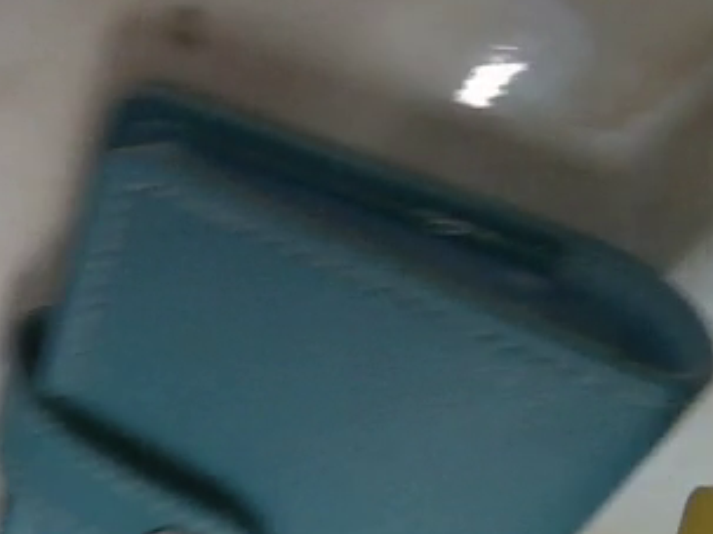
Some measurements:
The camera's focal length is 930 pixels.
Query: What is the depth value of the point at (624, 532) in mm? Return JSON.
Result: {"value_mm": 154}
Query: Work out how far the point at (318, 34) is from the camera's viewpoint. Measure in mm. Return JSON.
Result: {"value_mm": 105}
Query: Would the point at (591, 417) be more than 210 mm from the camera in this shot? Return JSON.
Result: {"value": false}
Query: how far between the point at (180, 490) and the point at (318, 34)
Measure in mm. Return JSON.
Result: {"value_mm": 62}
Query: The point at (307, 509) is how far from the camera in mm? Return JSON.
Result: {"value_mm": 122}
